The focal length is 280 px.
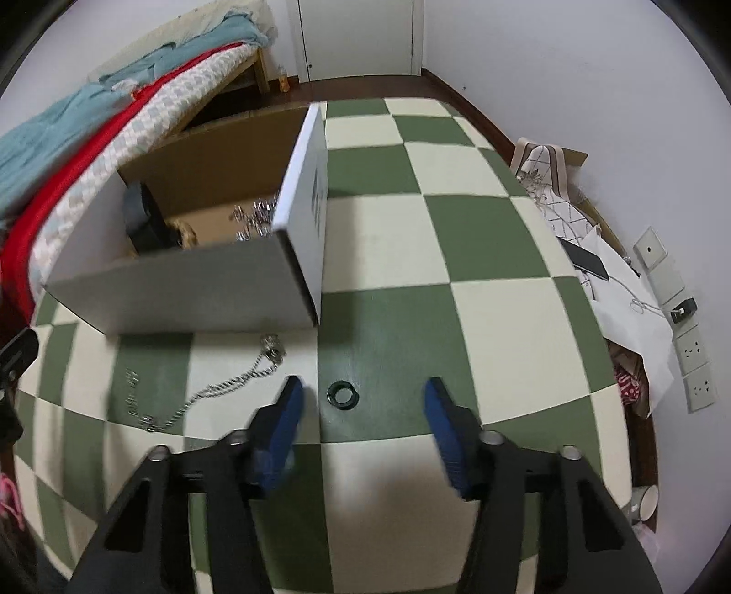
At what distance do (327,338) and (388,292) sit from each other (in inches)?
1.65

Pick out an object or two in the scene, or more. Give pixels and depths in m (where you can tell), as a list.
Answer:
- box [183,293]: 0.108 m
- dark ring [343,394]
- desk [480,238]: 0.172 m

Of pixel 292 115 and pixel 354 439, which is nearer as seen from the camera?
pixel 354 439

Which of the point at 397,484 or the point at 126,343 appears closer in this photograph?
the point at 397,484

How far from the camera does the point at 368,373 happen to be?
0.437 ft

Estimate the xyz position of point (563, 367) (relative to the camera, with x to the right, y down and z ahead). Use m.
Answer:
(0.113, 0.032, 0.128)

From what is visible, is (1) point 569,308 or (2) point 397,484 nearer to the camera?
(2) point 397,484

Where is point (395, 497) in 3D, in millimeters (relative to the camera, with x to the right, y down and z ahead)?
(14, 83, 104)

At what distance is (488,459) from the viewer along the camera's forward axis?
0.226ft

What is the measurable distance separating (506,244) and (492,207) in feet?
0.12

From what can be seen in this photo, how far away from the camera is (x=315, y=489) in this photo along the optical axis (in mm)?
107

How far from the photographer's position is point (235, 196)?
193 mm

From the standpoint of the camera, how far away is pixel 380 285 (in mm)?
157

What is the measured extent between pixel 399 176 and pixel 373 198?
1.41 inches

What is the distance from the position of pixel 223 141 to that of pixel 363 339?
0.16m

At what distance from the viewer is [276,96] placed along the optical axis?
4.806 ft

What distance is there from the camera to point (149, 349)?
0.14m

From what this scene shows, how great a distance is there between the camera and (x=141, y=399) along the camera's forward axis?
125 millimetres
